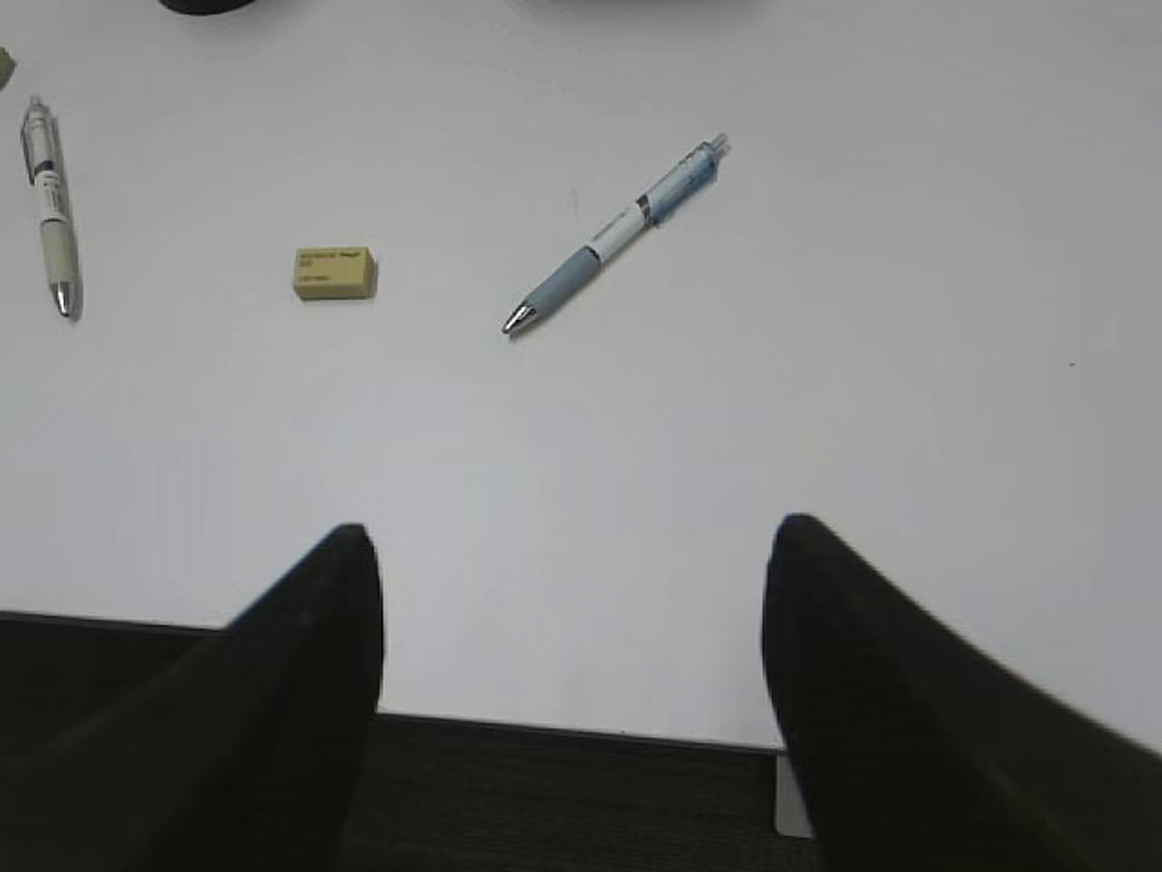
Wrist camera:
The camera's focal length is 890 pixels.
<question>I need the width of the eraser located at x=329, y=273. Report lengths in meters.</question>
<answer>About 0.023 meters across.</answer>
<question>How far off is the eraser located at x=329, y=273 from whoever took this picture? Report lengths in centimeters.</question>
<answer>The eraser located at x=329, y=273 sits about 39.1 centimeters away.</answer>
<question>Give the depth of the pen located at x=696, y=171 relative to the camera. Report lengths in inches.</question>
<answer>It's roughly 16.1 inches from the lens.</answer>
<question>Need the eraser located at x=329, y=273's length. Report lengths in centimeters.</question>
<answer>I'd say 3.4 centimeters.</answer>
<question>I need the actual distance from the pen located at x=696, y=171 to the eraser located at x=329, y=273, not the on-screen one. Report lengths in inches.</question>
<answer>My estimate is 6.7 inches.</answer>
